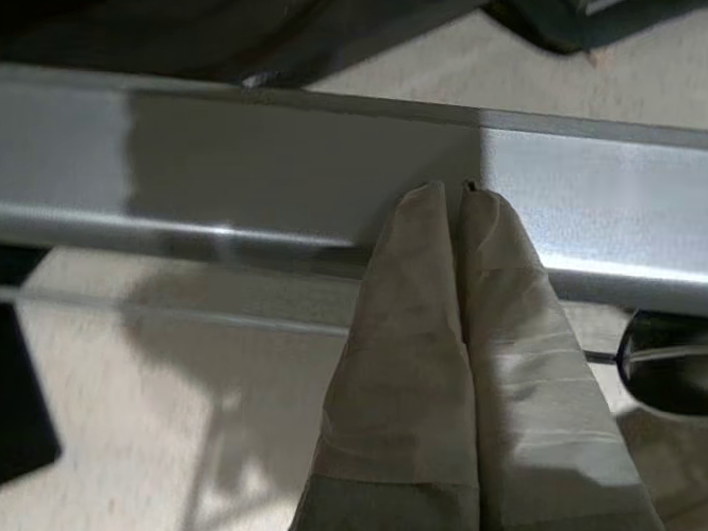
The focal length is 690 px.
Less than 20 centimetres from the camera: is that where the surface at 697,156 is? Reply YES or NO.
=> YES
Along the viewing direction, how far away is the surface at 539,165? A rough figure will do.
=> 14 centimetres
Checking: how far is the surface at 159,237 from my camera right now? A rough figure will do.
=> 15 centimetres
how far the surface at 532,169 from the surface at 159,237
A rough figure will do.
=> 8 centimetres
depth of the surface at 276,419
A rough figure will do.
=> 37 centimetres
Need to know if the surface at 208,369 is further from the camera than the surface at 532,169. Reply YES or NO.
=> YES
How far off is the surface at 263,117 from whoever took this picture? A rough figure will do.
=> 15 centimetres
